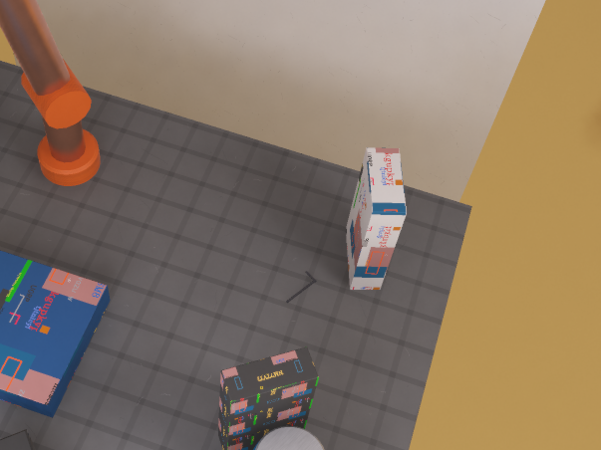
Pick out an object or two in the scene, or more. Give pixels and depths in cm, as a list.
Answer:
- box [375,218]: 104.2 cm

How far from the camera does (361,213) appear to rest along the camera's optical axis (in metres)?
1.107

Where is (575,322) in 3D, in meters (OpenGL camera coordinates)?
(0.587, -0.208, -1.950)

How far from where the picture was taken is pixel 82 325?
107.8 centimetres

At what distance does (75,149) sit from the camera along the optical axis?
1.196m

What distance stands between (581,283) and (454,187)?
50.7 centimetres

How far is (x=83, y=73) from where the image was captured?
1.742 meters

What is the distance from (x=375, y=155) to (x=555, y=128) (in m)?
1.292

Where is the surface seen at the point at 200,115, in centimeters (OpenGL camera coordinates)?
(-19.2, 21.0, -173.6)

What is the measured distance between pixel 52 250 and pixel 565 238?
1.282m

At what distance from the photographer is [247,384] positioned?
0.899 meters

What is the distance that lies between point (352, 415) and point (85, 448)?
31.7cm

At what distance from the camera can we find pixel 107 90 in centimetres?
176.2

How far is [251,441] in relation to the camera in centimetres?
101.0

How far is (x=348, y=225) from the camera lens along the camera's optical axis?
1211mm
